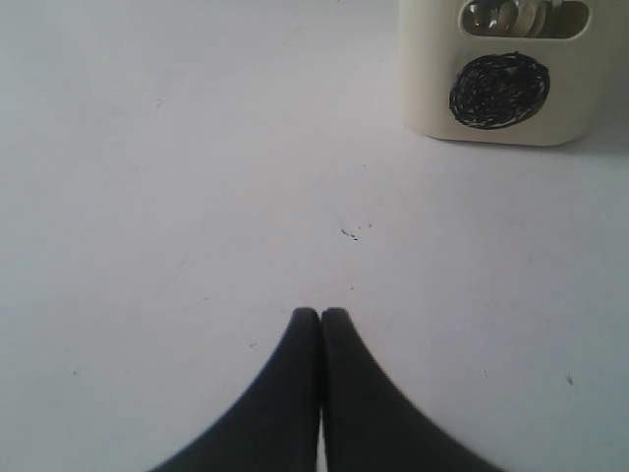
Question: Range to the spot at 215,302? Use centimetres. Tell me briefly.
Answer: Approximately 28.8cm.

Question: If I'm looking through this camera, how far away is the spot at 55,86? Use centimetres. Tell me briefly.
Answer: 51.3cm from the camera.

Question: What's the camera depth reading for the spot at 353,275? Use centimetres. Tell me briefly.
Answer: Somewhere near 29.8cm.

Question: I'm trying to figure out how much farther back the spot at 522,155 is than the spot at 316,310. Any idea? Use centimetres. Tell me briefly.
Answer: The gap is 10.5cm.

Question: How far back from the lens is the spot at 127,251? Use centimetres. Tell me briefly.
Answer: Its depth is about 32.2cm.

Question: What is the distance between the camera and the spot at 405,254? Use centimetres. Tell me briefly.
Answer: Looks like 31.0cm.

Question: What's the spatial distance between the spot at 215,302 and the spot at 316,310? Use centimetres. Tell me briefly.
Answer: Roughly 6.1cm.

